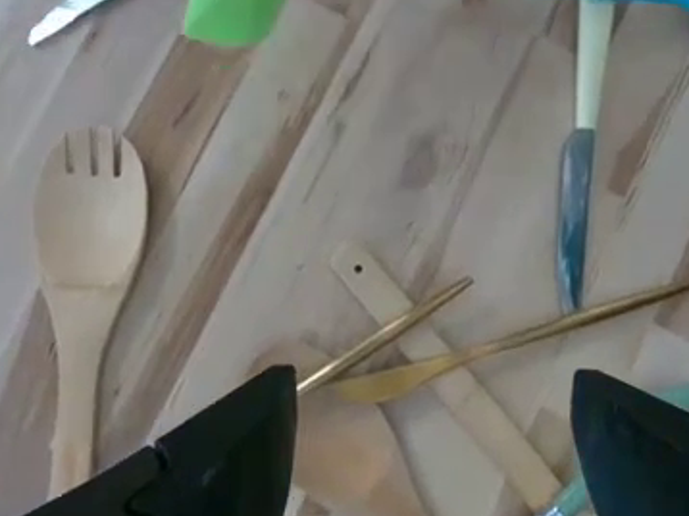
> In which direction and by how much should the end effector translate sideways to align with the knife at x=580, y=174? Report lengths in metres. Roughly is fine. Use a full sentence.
The side offset from the fingertips to the knife at x=580, y=174 works out to 0.10 m to the right.
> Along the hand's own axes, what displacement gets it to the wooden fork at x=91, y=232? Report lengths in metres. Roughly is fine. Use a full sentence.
The hand-frame displacement from the fingertips to the wooden fork at x=91, y=232 is 0.16 m to the left, 0.03 m down and 0.22 m forward.
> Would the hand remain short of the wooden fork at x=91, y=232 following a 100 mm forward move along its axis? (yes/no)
Yes.
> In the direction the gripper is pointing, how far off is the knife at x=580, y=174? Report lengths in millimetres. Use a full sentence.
Counting only the direction the gripper points, the knife at x=580, y=174 is ahead of the jaw tips by 256 mm.
